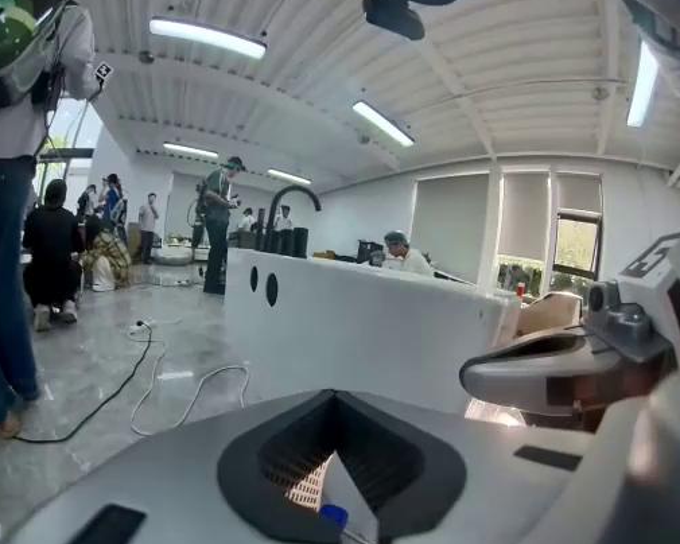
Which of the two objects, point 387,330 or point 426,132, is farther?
point 426,132

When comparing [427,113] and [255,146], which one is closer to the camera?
[427,113]

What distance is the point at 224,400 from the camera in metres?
0.613

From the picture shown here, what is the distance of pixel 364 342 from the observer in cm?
31.9

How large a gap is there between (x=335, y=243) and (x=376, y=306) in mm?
5492

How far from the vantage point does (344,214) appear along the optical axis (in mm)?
5586

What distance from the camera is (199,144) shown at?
11.685ft

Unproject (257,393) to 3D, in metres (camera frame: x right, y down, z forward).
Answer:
(-0.330, 0.486, 0.694)

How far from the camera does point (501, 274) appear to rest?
3083 mm

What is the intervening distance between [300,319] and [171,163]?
596.8 cm

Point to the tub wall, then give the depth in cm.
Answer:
(362, 331), 32.2 cm

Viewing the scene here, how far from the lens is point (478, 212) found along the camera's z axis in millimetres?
3127

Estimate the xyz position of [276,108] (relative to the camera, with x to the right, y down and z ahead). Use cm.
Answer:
(-99.6, -268.4, 277.5)

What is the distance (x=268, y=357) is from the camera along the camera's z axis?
0.634 metres

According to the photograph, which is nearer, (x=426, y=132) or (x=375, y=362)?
(x=375, y=362)

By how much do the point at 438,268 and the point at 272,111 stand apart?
13.122 ft

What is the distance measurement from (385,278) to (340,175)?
5704 mm

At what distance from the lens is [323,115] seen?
287.8cm

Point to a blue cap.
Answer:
(333, 517)
